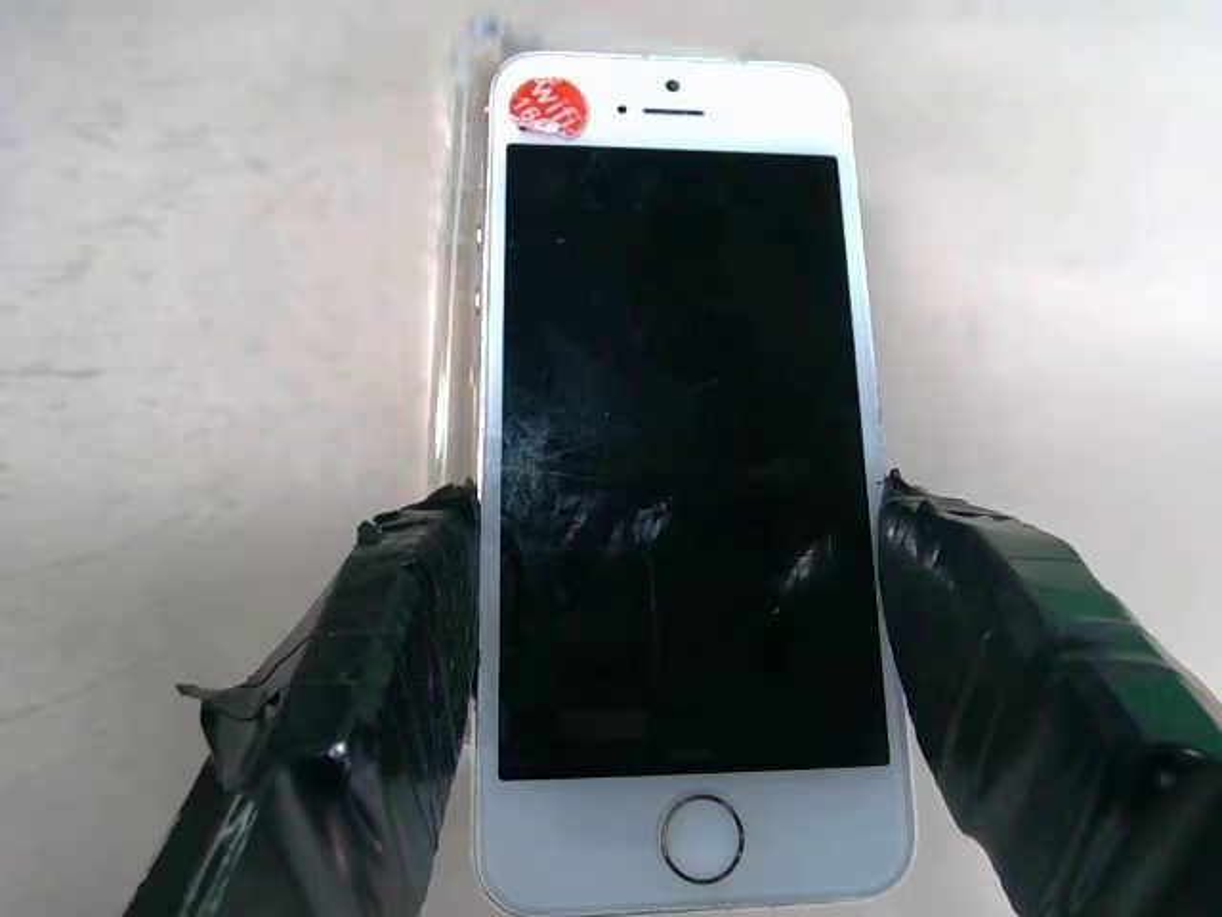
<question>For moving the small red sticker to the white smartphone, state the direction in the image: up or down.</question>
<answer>down</answer>
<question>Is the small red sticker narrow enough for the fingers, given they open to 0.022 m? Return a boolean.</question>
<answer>true</answer>
